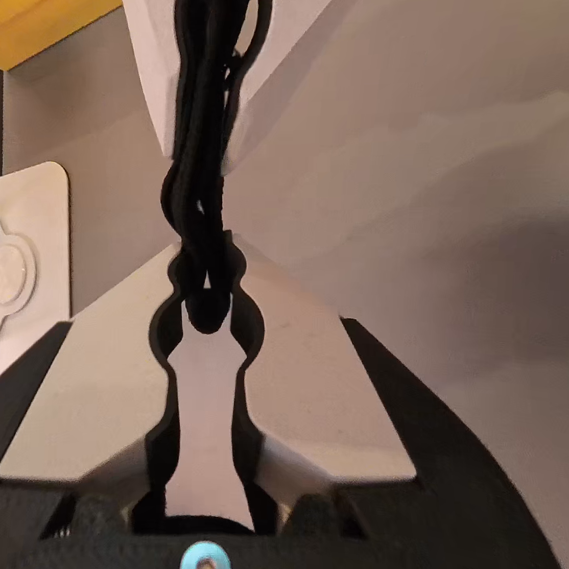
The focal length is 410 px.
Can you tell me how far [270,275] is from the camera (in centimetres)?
11.3

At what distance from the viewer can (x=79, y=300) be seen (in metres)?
0.366

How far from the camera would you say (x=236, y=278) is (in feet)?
0.387

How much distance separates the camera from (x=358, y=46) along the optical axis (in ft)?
1.020

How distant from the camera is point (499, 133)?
282mm

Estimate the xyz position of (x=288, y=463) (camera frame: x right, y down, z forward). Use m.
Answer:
(0.000, 0.029, 0.067)

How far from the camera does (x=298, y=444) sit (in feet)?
0.227

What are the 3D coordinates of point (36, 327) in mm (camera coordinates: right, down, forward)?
(-254, 44, 374)

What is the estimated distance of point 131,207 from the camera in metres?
0.357

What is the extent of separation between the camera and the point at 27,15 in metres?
0.353

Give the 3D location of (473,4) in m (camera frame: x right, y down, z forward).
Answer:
(0.114, -0.179, 0.292)

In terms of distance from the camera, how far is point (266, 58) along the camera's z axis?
98 mm

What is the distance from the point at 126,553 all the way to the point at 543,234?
0.283 meters
